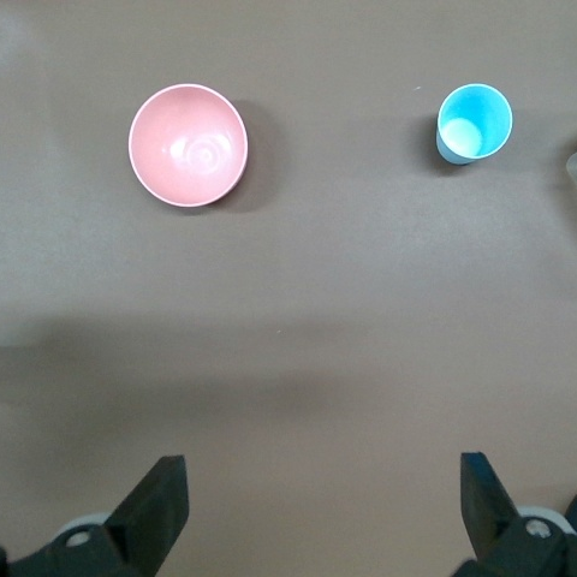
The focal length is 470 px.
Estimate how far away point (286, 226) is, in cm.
57.1
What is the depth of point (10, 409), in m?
0.594
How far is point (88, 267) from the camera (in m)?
0.580
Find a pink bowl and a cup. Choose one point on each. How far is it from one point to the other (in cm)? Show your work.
Pink bowl: pixel (189, 132), depth ≈ 55.3 cm
Cup: pixel (475, 123), depth ≈ 54.8 cm
Gap across the image ≈ 34.0 cm
Depth gap = 55.3 - 54.8 = 0.5 cm
Distance = √(gap across the image² + depth gap²) = √(34.0² + 0.5²) = 34.0 cm
